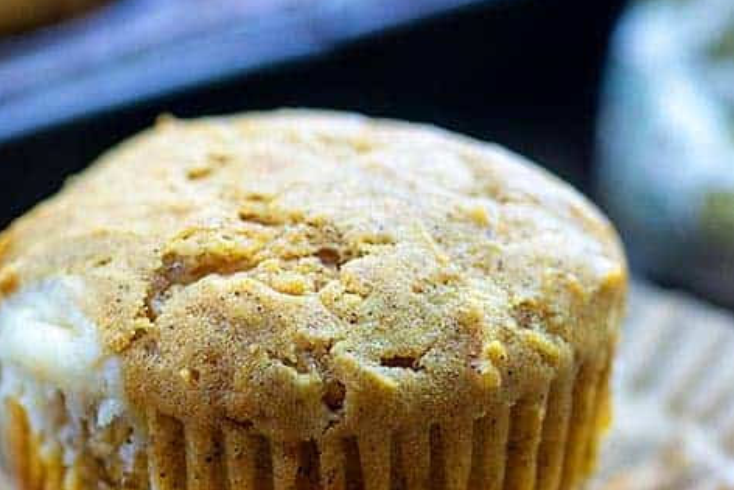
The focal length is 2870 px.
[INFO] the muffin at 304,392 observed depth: 0.307 meters
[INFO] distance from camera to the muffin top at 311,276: 0.317 meters
